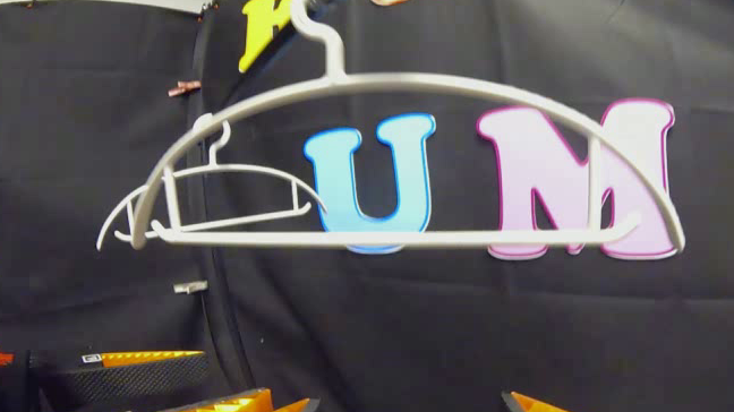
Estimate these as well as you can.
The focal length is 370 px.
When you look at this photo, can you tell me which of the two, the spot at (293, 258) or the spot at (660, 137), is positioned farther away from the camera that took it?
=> The spot at (293, 258).
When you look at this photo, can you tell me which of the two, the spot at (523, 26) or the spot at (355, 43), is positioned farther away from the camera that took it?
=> The spot at (355, 43).
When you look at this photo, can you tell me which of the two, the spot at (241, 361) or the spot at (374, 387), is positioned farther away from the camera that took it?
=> The spot at (374, 387).
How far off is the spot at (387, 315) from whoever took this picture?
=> 67 cm.
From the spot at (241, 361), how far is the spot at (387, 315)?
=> 30 cm.
